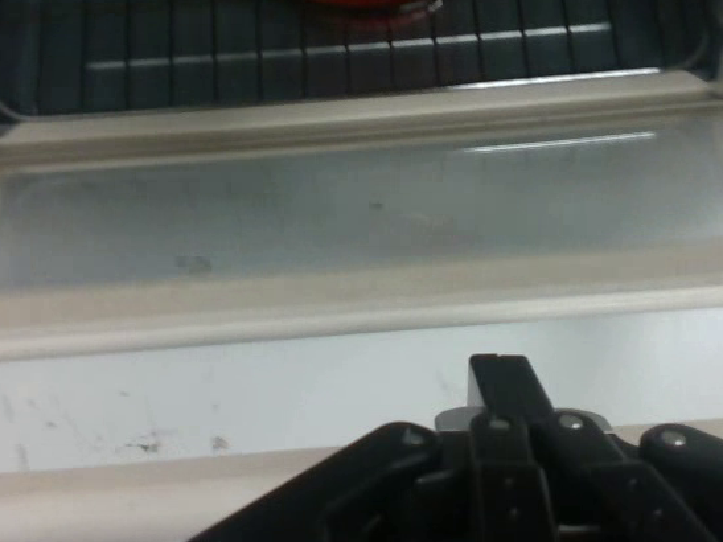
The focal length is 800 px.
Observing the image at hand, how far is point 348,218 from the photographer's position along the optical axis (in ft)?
1.38

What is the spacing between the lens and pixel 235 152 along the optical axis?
1.454ft

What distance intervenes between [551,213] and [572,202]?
0.01 metres

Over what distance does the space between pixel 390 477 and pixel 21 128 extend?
0.38 meters

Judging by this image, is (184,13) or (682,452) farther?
(184,13)

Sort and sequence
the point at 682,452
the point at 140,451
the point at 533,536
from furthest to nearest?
the point at 140,451, the point at 682,452, the point at 533,536

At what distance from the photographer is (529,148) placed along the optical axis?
428 millimetres

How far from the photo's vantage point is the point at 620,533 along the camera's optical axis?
0.10 meters

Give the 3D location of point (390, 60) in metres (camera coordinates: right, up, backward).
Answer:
(0.016, 0.117, -0.441)

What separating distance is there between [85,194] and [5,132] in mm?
52

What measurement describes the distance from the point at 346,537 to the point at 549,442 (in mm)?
39

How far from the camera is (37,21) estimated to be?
0.45 metres

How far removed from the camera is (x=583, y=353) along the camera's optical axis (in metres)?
0.39

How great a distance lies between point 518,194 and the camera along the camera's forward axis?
0.42 m

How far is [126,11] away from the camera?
45.7 cm

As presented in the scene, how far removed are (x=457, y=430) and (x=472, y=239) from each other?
0.916 feet

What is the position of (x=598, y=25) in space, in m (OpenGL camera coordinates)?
(0.130, 0.135, -0.438)

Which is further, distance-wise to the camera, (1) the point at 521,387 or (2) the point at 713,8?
(2) the point at 713,8

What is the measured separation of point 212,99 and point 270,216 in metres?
0.07

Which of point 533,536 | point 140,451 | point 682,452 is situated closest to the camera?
point 533,536

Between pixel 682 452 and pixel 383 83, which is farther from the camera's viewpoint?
pixel 383 83

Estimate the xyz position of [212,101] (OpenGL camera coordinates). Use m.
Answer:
(-0.082, 0.094, -0.441)

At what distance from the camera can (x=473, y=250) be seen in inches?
16.15
